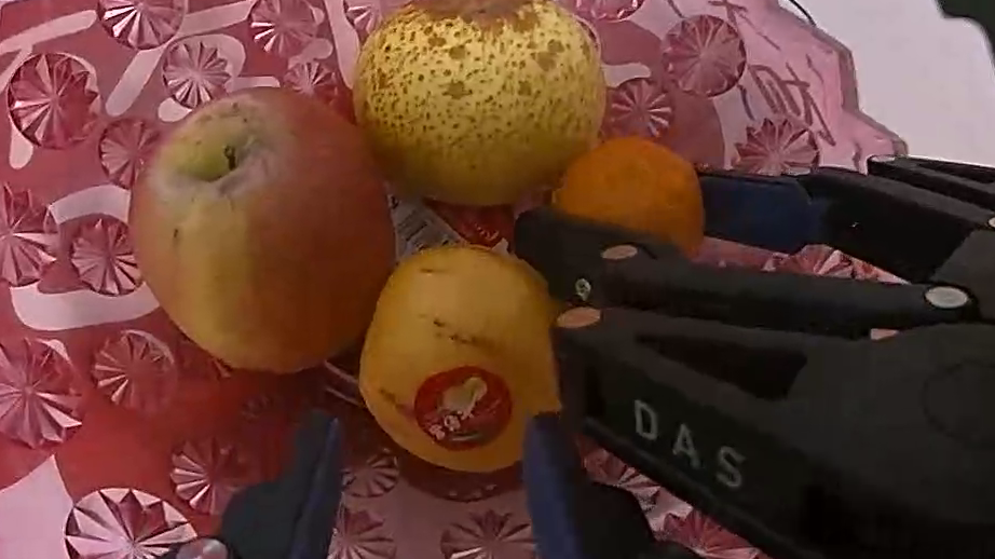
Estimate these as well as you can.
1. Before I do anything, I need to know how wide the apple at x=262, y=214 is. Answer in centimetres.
Approx. 6.0 centimetres.
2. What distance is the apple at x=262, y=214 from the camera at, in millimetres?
Approx. 136 millimetres.
